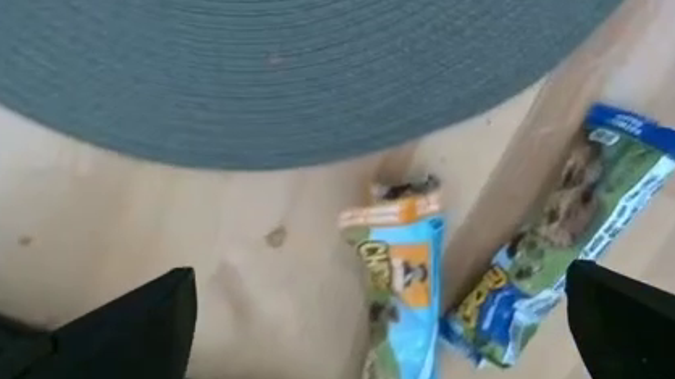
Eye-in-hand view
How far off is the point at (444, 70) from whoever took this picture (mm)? Looking through the camera, the point at (444, 70) is about 217 millimetres away.
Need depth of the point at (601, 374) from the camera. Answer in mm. The range from the camera to the point at (601, 374) is 95 millimetres.
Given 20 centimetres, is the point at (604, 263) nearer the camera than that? No
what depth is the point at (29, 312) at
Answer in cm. From the lens, the point at (29, 312) is about 24.3 centimetres away.
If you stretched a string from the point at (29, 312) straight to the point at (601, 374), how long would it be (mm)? Taking depth into account, the point at (29, 312) and the point at (601, 374) are 244 millimetres apart.
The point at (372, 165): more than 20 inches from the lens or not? No
